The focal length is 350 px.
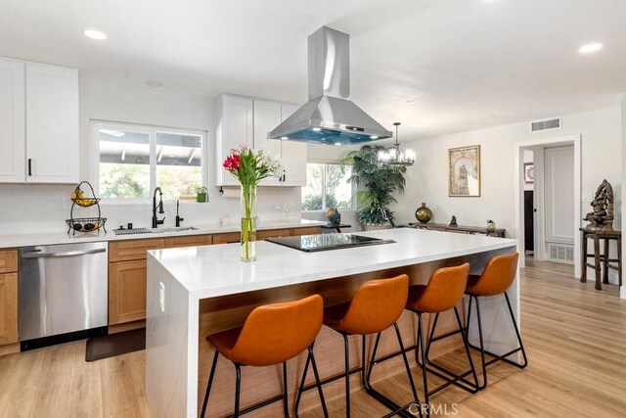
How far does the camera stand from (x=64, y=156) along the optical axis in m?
3.29

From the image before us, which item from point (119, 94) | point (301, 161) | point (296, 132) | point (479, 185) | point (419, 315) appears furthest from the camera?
point (479, 185)

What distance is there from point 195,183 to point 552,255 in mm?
6344

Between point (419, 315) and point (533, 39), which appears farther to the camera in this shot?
point (533, 39)

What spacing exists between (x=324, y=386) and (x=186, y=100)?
3601 millimetres

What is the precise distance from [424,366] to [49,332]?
307cm

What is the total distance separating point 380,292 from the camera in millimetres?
1786

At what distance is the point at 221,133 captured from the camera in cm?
420

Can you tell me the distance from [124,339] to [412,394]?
8.40 feet

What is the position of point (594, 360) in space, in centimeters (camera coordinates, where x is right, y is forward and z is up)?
(220, 270, -119)

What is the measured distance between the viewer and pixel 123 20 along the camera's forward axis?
2443mm

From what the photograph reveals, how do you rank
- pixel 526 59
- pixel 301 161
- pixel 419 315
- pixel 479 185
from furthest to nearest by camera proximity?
pixel 479 185 → pixel 301 161 → pixel 526 59 → pixel 419 315

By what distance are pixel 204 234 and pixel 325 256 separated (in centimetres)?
206

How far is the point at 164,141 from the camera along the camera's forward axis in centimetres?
422

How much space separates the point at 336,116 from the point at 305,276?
1.34 m

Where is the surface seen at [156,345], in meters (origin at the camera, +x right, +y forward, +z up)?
(-0.86, 1.90, -0.75)

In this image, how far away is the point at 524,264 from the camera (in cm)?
606

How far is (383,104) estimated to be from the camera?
466cm

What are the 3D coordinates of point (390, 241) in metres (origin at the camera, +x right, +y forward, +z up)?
(0.60, 2.65, -0.25)

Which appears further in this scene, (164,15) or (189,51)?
(189,51)

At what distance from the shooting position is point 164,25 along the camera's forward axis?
2.53 metres

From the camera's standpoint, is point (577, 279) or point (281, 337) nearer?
point (281, 337)

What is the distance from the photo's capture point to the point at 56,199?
3.53 meters
